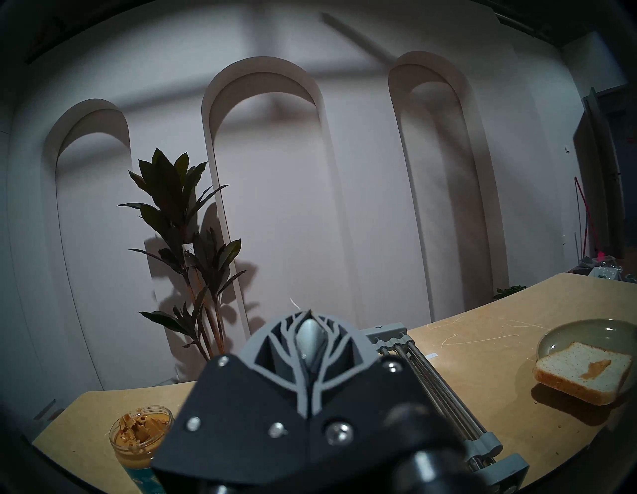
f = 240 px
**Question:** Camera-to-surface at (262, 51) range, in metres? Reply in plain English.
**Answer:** Approximately 1.48 m.

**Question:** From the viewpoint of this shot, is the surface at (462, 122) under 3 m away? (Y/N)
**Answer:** Y

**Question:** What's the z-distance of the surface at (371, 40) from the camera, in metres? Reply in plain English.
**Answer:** It's roughly 1.59 m from the lens.

